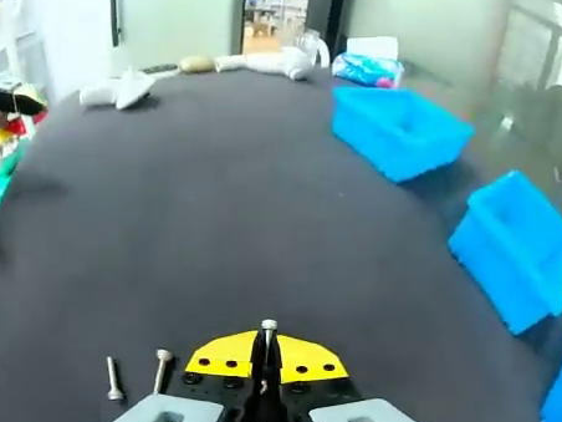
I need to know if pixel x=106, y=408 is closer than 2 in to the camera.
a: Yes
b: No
b
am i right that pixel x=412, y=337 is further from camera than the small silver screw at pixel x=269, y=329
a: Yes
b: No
a
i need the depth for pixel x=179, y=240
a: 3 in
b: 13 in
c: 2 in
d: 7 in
d
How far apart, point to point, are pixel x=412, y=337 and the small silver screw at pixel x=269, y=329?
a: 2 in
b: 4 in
b
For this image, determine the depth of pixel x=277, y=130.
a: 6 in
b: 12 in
b
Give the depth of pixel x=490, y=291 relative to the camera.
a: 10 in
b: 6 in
b
